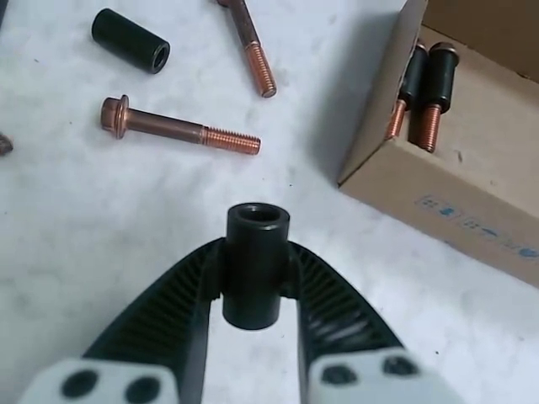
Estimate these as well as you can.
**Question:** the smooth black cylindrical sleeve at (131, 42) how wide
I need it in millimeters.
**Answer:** 17 millimeters

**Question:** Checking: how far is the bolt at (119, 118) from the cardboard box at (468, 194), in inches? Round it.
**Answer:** It's about 6 inches.

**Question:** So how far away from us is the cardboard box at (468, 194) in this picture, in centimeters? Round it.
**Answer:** I'd say 15 centimeters.

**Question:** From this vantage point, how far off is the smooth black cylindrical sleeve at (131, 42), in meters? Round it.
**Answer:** 0.18 meters or so.

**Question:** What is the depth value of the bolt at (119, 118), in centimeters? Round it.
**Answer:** Somewhere near 17 centimeters.

